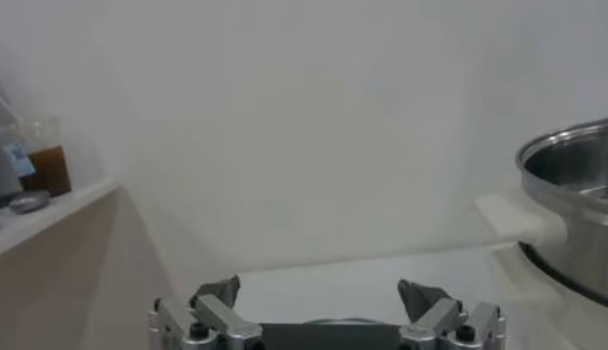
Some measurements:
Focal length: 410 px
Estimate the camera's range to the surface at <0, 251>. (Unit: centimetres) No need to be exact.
It's roughly 50 cm from the lens.

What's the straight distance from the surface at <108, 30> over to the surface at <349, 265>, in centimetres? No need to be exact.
About 55 cm, straight-line.

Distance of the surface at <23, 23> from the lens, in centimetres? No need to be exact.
Depth: 68 cm.

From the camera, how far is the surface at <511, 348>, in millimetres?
Approximately 433 mm.

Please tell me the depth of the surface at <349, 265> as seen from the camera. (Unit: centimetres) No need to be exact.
Close to 66 cm.

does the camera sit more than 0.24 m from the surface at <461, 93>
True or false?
true

